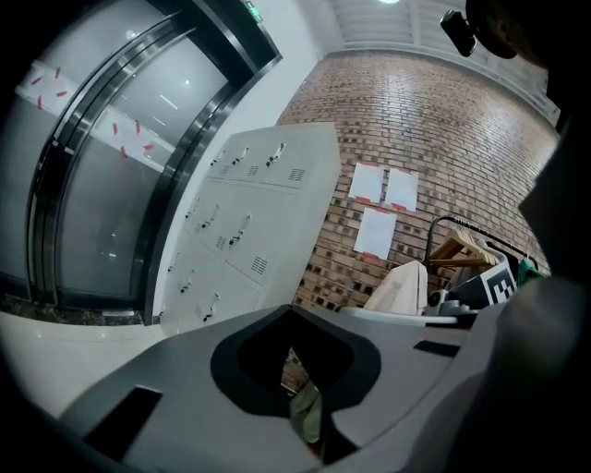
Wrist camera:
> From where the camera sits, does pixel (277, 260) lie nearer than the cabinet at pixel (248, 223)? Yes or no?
Yes
